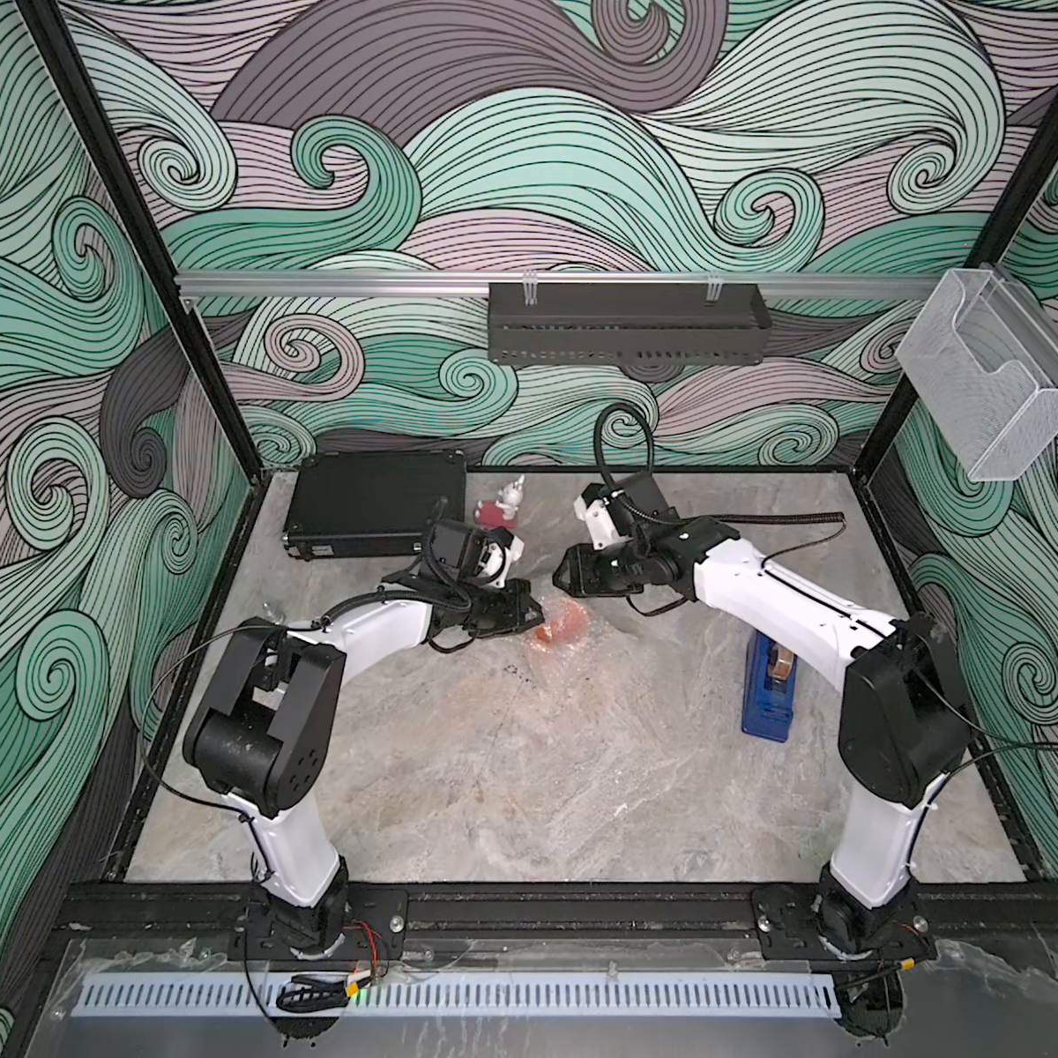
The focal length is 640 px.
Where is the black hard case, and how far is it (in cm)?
(351, 493), 113.4 cm
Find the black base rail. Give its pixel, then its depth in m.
(99, 923), 0.761 m
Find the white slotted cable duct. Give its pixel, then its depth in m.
(96, 994), 0.709 m
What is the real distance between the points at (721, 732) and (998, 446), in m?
0.509
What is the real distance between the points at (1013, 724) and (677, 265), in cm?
81.8
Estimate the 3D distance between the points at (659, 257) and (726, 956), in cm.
91.7
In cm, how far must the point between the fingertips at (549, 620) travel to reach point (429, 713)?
22.0
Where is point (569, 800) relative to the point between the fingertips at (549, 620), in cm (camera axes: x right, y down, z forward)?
2.5, 22.7, -6.8
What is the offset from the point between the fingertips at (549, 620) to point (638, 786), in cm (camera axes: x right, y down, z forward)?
11.7, 21.3, -5.7
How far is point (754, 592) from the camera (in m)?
0.581
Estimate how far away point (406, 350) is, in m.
1.086
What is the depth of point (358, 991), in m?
0.706
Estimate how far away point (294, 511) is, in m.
1.106
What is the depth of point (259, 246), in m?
0.944
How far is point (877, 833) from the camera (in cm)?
57.5
